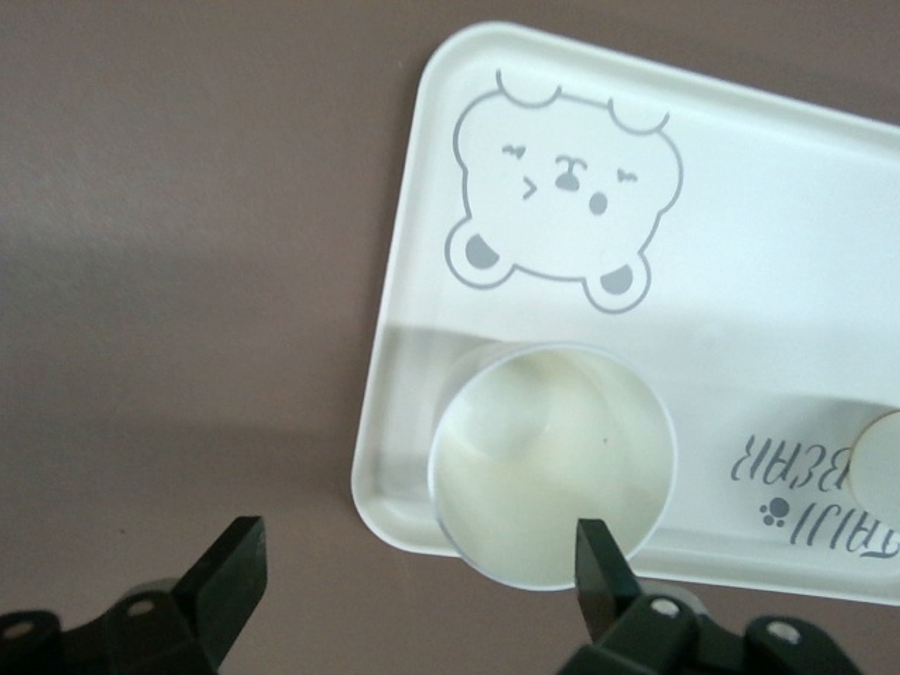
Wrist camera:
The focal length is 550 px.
Relative to where the hand is now, is the cup at (x=553, y=461) left or right? Answer in a sentence. Answer: The cup at (x=553, y=461) lies to the gripper's right.
Tell me the sideways offset of the tray at (x=788, y=252) relative to the end effector. Use mm. A rough figure will do. Answer in a sentence. Answer: Relative to the jaws, the side-to-side position of the tray at (x=788, y=252) is 165 mm to the right.
Tell me the up/down offset of the cup at (x=553, y=461) relative to the end effector's line of sight in the wrist image. Use mm. A rough figure will do. Answer in a sentence. Answer: To line the gripper up with the cup at (x=553, y=461) in its own frame, it must move 5 mm up.
wrist view, how much up or down to line the jaws with the tray at (x=788, y=252) in mm? A rough figure will do. Answer in a sentence. Answer: For the arm to point straight at the tray at (x=788, y=252), its up/down shift in the gripper's own frame is 97 mm up.
